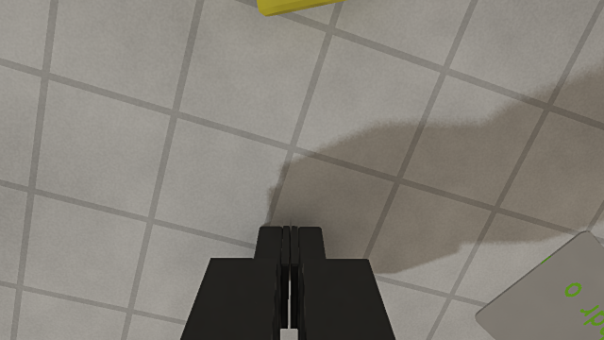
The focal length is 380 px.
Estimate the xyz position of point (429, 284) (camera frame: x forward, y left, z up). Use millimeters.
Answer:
(146, -49, -44)

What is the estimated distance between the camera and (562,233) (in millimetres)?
143

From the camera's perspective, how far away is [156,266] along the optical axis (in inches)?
5.38

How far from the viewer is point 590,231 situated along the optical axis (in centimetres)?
14.3

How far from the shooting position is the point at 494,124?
0.127m

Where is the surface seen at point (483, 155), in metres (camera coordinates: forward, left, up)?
(0.131, -0.062, 0.005)

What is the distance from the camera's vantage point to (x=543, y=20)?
0.386ft

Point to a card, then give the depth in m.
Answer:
(553,297), 0.151 m

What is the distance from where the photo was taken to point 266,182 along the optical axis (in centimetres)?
12.9

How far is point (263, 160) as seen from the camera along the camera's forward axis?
0.415 feet

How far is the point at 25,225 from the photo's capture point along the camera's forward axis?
12.9 cm

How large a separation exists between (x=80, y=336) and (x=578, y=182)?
0.191m

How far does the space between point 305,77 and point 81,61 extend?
6.7cm

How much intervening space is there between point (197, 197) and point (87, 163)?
36 mm

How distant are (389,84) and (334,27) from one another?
25 mm
